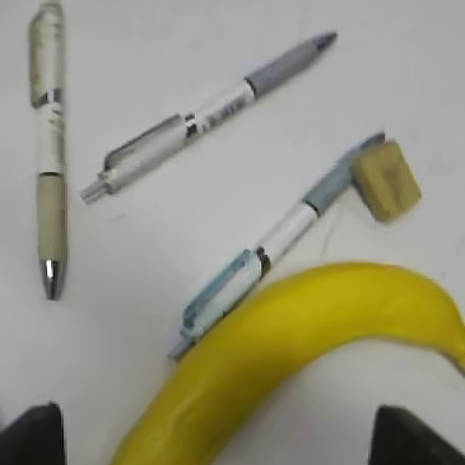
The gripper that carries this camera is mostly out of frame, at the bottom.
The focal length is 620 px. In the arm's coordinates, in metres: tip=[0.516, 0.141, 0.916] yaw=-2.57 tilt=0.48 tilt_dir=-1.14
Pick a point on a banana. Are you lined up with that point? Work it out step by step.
Banana: at (266, 370)
Where the gripper would land: (187, 399)
Gap right in the picture ≈ 0.031 m
Gap up in the picture ≈ 0.012 m
Picture right, in the arm's axes = (cos(yaw), sin(yaw)) = (cos(-2.57), sin(-2.57)) = (-0.841, -0.541)
Picture up, in the arm's axes = (-sin(yaw), cos(yaw)) = (0.541, -0.841)
Move = gap right × picture right + gap up × picture up = 0.031 × (-0.841, -0.541) + 0.012 × (0.541, -0.841) = (-0.020, -0.027) m
Goal = tip + move = (0.516, 0.141) + (-0.020, -0.027) = (0.496, 0.114) m
Distance to move = √((-0.020)² + (-0.027)²) = 0.034 m
Lined up (within 0.02 m)? 0.034 ≥ 0.02, so no
